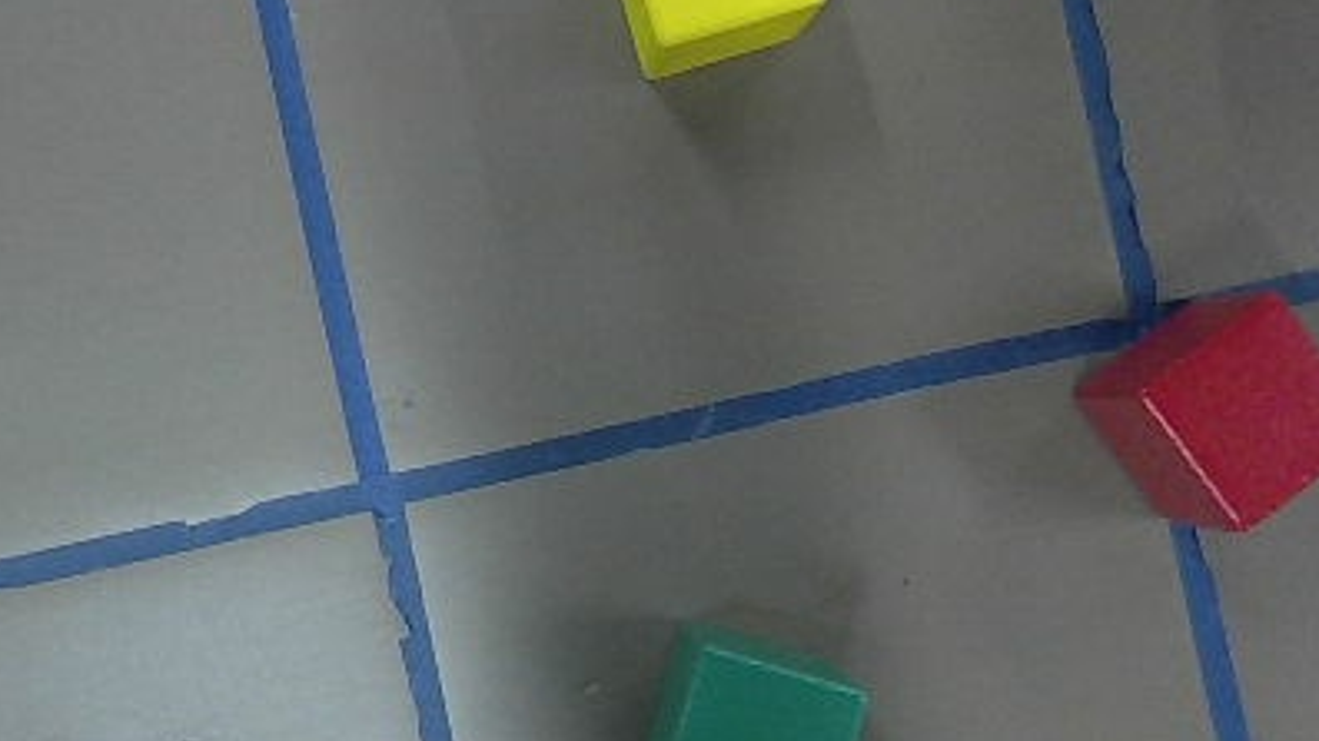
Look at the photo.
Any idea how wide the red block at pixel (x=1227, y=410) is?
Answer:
63 mm
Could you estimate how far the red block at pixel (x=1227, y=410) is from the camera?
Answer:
422 mm
